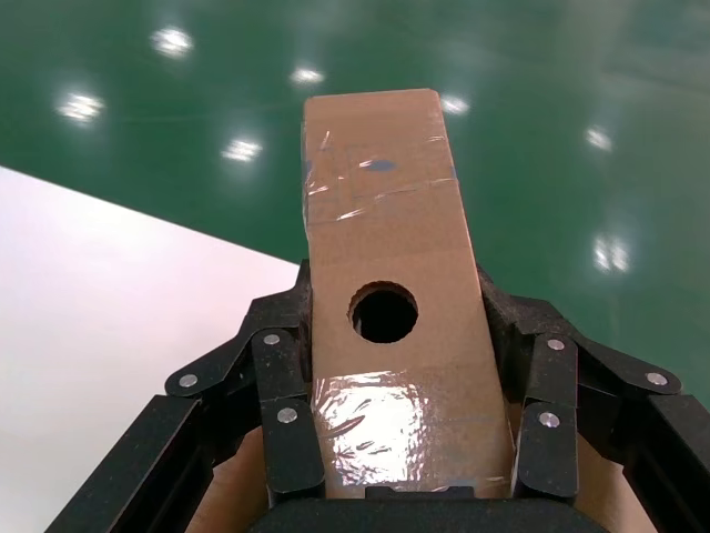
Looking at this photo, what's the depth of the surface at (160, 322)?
73 cm
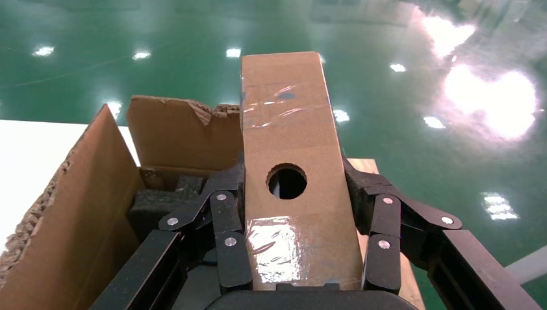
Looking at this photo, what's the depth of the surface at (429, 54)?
201 cm
